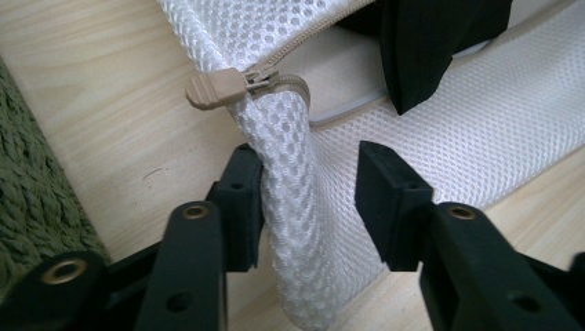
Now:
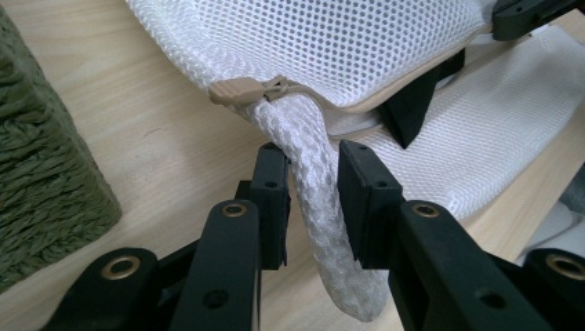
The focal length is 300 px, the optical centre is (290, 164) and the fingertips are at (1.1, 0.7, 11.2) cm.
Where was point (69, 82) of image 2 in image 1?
[63, 118]
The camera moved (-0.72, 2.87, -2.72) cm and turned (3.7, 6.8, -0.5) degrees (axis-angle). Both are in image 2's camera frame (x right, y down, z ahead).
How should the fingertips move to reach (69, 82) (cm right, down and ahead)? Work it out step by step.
Same point in image 1: (63, 118)
Lens distortion: small
Without the rotation = (63, 118) rotated by (-3.7, -6.8, 0.5) degrees = (4, 132)
Shift in x = 4 − 69 = -65 px
Pixels from centre = 4 − 290 = -286 px
Depth = (focal length × move right − pixels from centre × move ahead) ÷ shift = (300 × (-0.72) − (-286) × (-2.72)) ÷ (-65) = (-216 − 777.92) ÷ (-65) = -993.92 ÷ (-65) = 15.3 cm
Right of the camera ≈ -11.4 cm
Down from the camera ≈ -4.3 cm
Offset = (right, down, depth) − fingertips = (-11.4, -4.3, 15.3) − (1.1, 0.7, 11.2) = (-12.5, -5.0, 4.1) cm
Is that point where the fingertips would close? no
